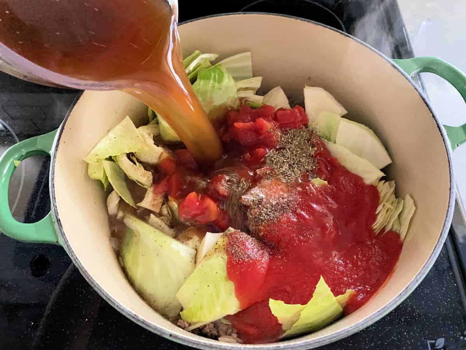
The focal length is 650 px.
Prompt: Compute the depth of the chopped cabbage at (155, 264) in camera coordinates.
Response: 18.4 inches

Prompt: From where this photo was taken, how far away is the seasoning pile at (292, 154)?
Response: 20.1 inches

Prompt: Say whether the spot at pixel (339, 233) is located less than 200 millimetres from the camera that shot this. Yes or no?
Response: no

